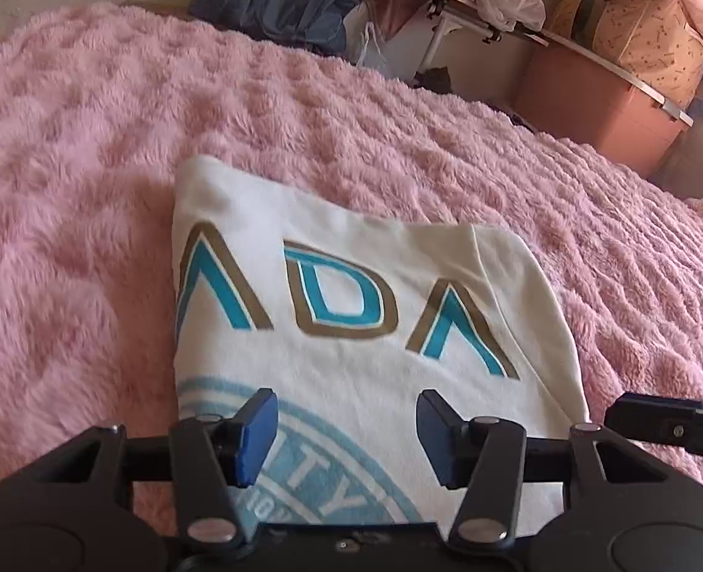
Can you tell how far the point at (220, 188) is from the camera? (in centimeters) 29.2
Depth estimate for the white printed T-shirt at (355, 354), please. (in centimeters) 23.7
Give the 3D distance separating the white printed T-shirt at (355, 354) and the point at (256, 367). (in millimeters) 54
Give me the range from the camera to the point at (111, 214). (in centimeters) 27.5
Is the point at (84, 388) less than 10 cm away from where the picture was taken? no
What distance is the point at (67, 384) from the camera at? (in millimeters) 184
